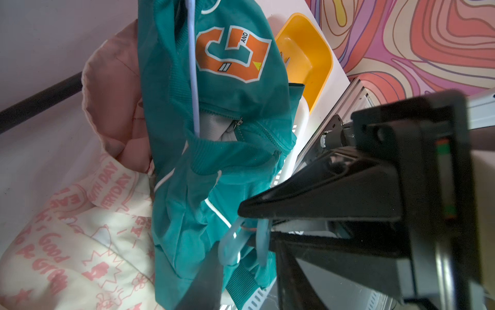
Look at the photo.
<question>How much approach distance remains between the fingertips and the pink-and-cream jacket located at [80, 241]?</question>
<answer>Approx. 3.5 cm</answer>
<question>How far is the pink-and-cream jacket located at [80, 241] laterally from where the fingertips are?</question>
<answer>Left by 14.0 cm</answer>
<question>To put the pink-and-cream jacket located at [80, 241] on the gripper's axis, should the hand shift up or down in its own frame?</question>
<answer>Down</answer>
